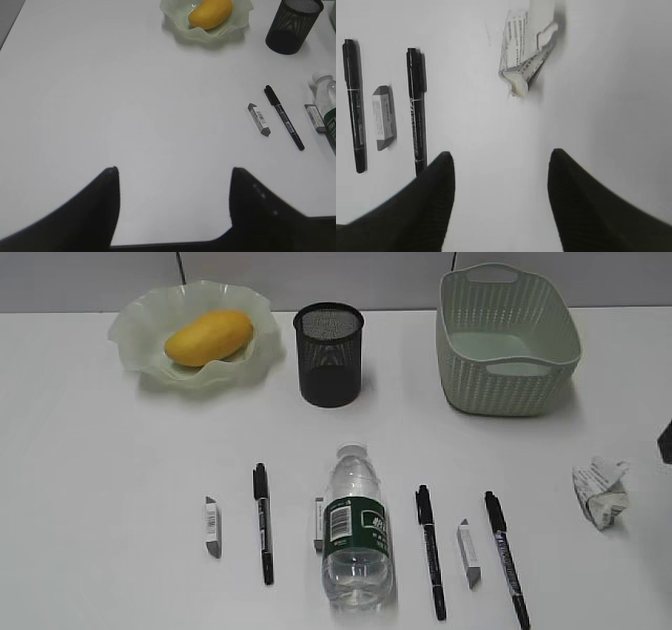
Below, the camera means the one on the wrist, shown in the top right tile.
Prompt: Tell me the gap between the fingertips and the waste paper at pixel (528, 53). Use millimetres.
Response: 131 millimeters

